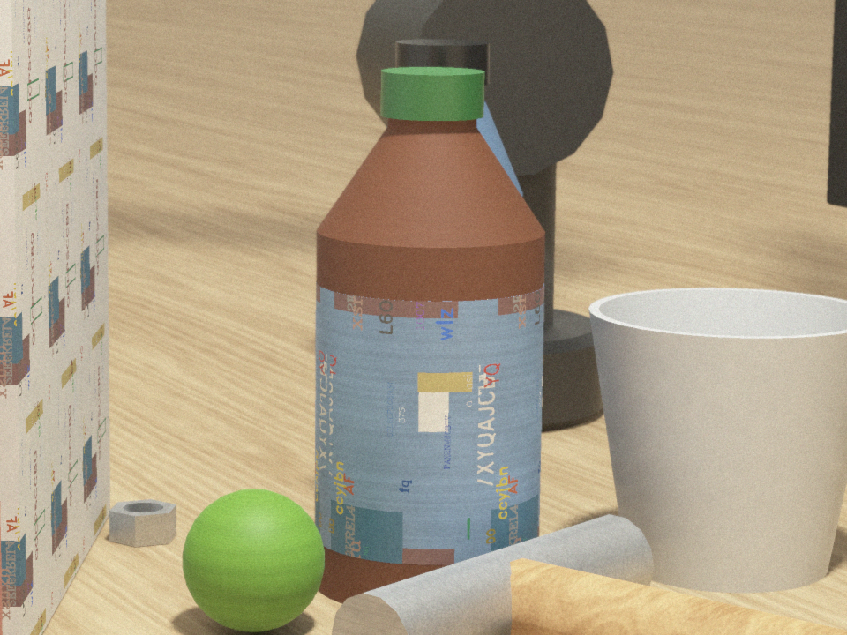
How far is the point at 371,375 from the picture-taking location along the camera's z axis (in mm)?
729

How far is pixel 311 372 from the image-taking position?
1.09m

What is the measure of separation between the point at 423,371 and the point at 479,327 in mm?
20

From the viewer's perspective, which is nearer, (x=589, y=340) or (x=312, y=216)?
(x=589, y=340)

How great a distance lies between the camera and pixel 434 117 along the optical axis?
73.1cm

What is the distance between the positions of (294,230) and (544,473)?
61.5 cm

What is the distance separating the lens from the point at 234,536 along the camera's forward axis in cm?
70.1

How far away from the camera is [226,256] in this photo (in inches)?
55.30

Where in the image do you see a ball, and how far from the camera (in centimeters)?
(253,560), 69.9 centimeters

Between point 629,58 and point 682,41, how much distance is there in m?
0.31

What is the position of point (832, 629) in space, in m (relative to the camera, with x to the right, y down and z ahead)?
(0.102, 0.078, 0.641)

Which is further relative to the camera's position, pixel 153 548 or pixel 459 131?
pixel 153 548

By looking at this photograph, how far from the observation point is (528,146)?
0.96 meters

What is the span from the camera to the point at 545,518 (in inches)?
33.41

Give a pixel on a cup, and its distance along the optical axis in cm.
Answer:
[727, 430], 74.7 cm

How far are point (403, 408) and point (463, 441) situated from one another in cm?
2.0

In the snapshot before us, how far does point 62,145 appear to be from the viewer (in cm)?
73.4

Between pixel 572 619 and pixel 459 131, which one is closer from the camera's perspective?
pixel 572 619

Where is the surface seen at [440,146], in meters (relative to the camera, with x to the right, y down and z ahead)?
(0.005, -0.049, 0.731)
